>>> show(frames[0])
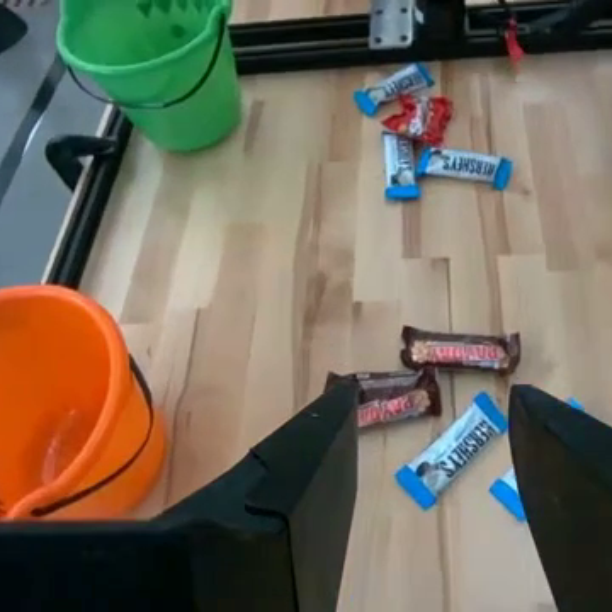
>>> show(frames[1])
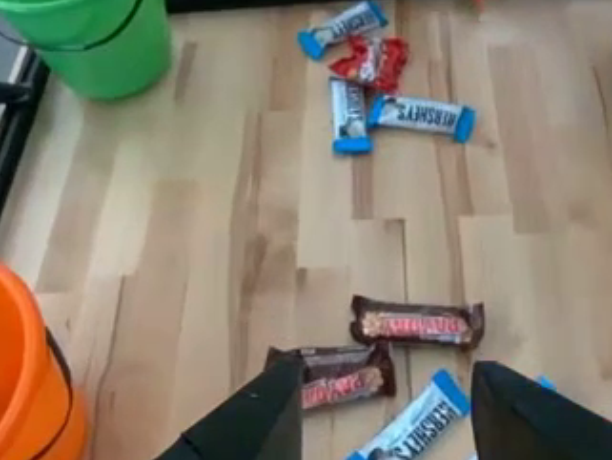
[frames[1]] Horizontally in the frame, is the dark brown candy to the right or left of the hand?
right
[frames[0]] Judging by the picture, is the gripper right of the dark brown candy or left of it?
left
